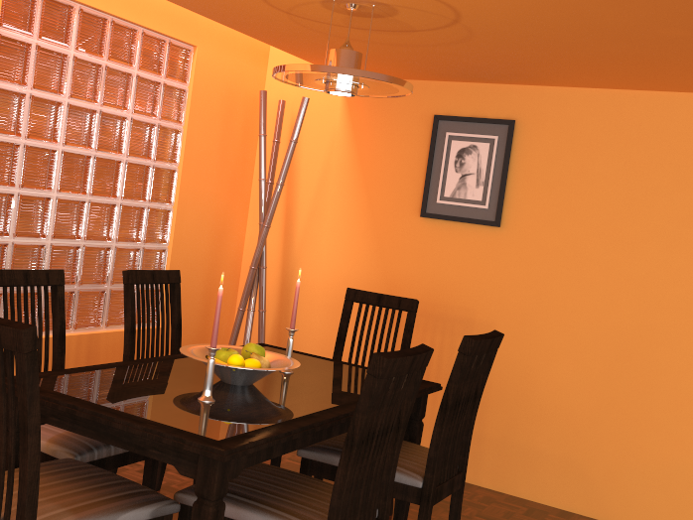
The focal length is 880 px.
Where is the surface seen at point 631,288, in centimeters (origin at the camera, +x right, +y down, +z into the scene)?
(112, 11, 357)

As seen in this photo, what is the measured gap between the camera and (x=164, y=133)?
3.70 metres

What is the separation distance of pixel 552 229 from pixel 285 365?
5.52 feet

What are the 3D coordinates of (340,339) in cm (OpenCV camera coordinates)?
(-3, 30, 332)

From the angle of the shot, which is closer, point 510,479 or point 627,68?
point 627,68

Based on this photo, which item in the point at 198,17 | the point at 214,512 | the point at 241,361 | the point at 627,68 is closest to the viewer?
the point at 214,512

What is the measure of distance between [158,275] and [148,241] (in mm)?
745

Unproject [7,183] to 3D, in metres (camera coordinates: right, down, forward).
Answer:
(-1.18, -0.27, 2.98)

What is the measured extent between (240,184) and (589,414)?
1.89 m

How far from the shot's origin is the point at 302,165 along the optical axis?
4228 millimetres

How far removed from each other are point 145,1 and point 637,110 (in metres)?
2.00

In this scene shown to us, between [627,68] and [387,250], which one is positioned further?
[387,250]

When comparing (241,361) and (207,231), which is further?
(207,231)

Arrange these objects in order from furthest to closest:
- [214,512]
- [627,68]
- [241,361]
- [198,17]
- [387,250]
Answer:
[387,250] → [198,17] → [627,68] → [241,361] → [214,512]

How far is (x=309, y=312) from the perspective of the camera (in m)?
4.20

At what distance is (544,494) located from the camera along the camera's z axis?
3710mm

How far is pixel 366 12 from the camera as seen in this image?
2.77 meters

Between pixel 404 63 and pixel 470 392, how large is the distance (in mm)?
1585

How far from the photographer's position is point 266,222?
12.9 feet

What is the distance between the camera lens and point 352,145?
4.11m

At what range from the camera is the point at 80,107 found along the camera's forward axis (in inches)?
127

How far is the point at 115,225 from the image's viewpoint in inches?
138

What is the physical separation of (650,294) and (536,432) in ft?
2.39
